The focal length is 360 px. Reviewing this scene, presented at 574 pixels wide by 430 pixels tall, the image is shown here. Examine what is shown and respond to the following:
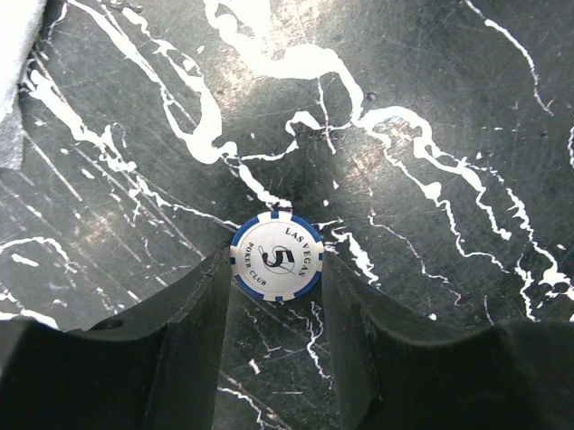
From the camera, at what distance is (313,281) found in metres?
0.152

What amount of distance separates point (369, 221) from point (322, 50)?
6.9 centimetres

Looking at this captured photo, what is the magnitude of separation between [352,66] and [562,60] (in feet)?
0.250

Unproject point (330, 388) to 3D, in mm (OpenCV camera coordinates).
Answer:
(21, 86, 174)

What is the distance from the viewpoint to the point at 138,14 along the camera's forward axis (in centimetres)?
12.4

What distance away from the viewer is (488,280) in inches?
6.16

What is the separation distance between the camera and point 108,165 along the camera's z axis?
0.460ft

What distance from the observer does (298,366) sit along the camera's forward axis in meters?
0.170

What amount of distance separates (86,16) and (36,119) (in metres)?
0.044

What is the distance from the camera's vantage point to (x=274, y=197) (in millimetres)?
145

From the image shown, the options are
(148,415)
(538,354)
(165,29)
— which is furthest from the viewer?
(165,29)

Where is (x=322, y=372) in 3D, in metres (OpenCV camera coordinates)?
(0.017, 0.076, 0.171)

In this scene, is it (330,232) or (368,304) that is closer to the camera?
(368,304)

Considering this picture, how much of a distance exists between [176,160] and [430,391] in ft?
0.392

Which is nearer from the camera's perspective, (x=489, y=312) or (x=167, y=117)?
(x=167, y=117)

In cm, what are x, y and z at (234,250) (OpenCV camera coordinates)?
(-2.2, 1.5, 14.7)

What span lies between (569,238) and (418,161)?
2.97 inches

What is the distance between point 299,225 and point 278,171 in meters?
0.024

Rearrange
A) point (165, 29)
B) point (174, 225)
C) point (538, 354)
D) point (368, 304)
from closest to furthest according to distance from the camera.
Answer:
1. point (538, 354)
2. point (368, 304)
3. point (165, 29)
4. point (174, 225)

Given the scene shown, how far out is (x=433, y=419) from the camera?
0.051 meters

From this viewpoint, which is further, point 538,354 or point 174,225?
point 174,225

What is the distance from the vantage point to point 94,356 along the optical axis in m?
0.045

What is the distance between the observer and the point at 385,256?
0.153 metres
